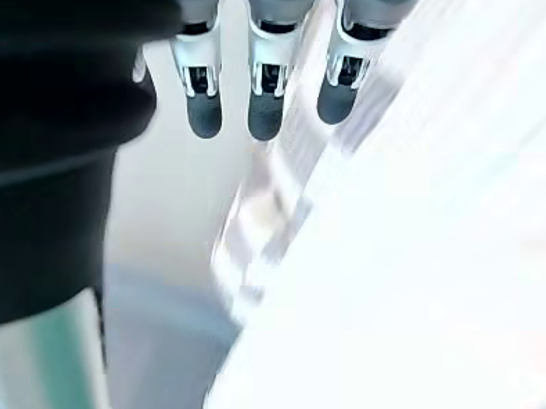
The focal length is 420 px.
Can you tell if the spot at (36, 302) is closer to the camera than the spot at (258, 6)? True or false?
true

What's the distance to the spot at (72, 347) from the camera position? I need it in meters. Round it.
0.06

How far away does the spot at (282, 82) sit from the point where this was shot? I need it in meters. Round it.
0.17

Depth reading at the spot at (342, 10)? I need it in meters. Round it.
0.13

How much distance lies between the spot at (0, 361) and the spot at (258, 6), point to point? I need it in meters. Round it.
0.11

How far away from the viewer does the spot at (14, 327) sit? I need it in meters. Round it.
0.06

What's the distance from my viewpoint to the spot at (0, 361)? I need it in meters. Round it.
0.06

